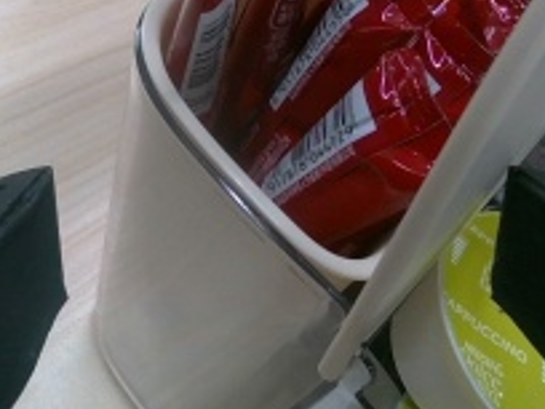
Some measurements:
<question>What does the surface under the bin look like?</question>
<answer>It is a pale surface with a light wood grain.</answer>
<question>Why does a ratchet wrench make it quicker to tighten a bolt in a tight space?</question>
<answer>It turns the bolt in one direction and swings back freely, so you don't have to lift it off and refit it each time.</answer>
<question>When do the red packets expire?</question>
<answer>Can't tell from the photo.</answer>
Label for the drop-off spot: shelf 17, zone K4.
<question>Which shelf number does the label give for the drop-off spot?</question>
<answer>The label gives shelf 17.</answer>
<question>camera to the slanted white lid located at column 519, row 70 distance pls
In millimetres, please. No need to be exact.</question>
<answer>54</answer>
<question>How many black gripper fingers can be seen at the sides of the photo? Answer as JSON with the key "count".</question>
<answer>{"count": 2}</answer>
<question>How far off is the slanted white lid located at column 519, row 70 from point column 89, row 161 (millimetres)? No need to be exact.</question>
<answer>223</answer>
